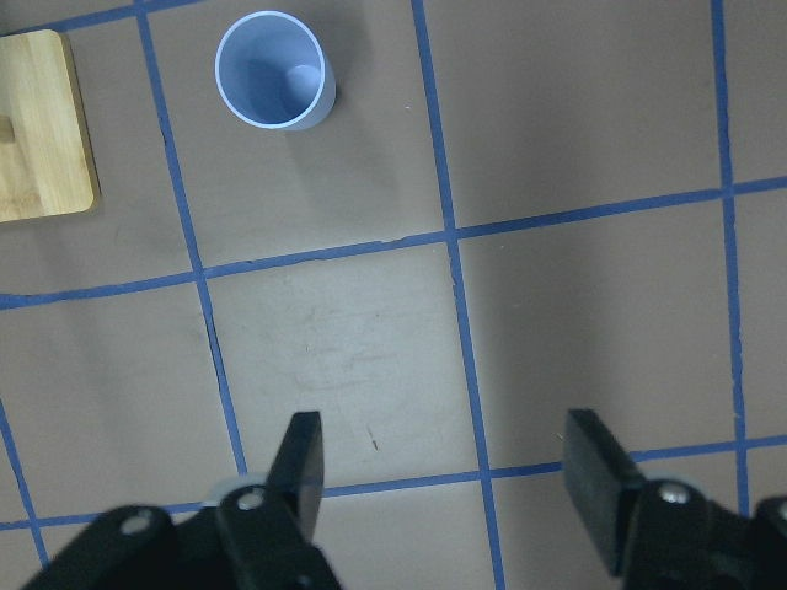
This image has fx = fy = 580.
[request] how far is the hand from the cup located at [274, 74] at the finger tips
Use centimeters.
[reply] Approximately 41.9 cm
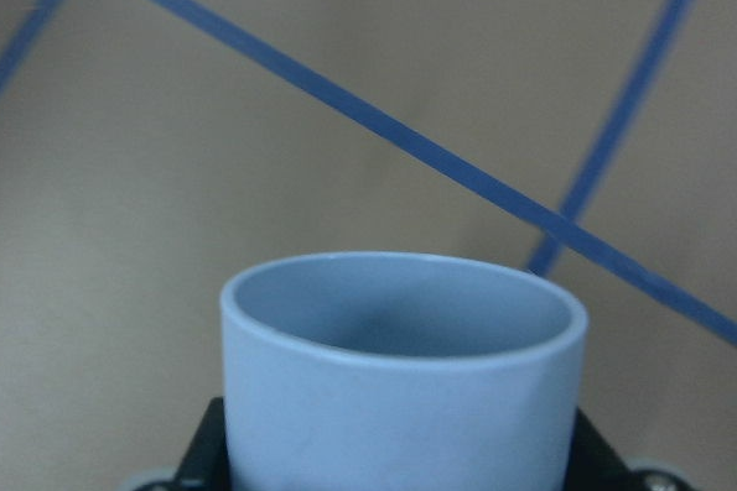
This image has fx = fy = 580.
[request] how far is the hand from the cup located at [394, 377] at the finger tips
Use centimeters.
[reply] Approximately 5.6 cm
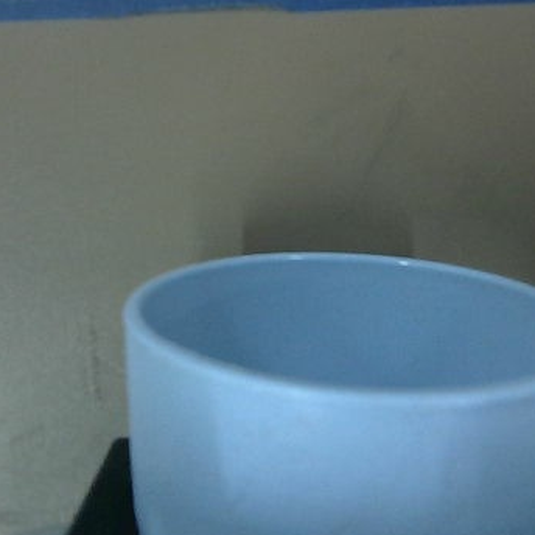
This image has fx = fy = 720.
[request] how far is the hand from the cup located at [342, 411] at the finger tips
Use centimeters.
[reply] Approximately 6.6 cm
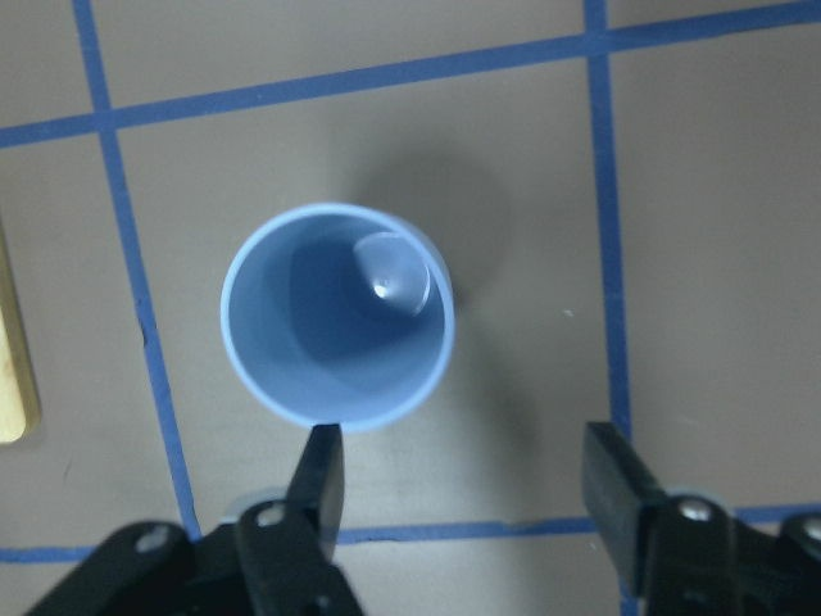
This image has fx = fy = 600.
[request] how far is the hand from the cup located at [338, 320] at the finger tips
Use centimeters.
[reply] Approximately 14.0 cm
